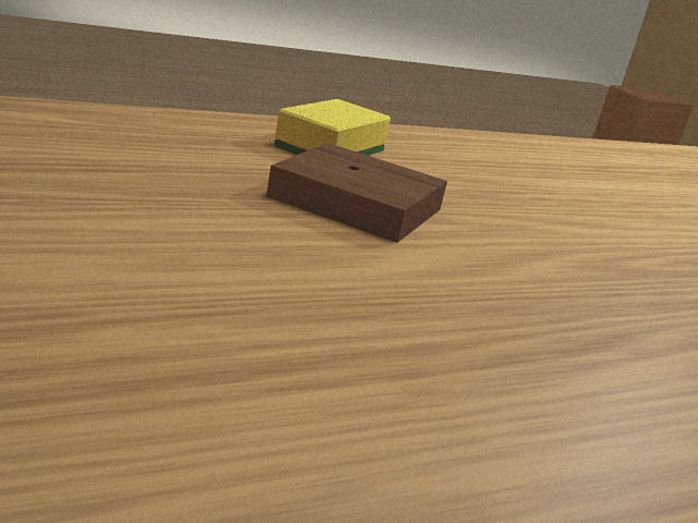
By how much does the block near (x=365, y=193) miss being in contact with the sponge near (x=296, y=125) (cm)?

About 1.5 cm.

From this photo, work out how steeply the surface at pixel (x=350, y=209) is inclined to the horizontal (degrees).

About 90°.

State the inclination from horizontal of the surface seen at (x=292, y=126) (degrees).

About 90°.

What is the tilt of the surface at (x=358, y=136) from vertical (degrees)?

About 0°.

